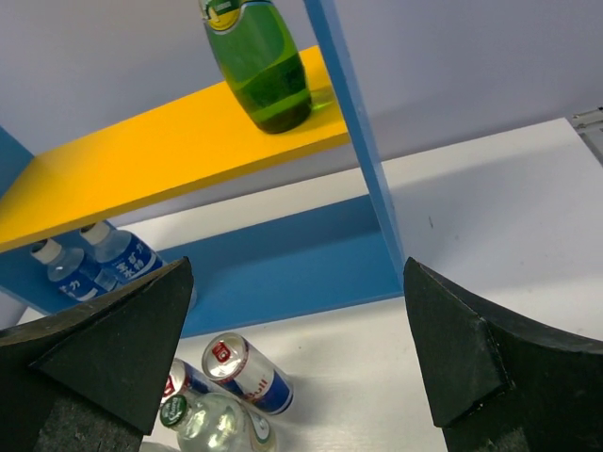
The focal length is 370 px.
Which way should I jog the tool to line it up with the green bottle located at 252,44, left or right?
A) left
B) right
A)
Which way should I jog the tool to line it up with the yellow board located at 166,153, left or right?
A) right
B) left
B)
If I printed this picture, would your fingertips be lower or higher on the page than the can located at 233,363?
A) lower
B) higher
B)
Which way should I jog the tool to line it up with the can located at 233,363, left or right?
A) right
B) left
B)
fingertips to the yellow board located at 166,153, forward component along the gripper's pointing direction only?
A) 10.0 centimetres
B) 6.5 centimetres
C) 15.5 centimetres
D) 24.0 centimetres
D)
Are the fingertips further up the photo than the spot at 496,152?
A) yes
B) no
B)
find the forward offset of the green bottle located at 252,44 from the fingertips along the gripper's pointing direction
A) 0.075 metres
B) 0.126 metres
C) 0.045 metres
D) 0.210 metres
D)
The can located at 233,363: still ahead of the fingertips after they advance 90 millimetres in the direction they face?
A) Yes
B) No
B)
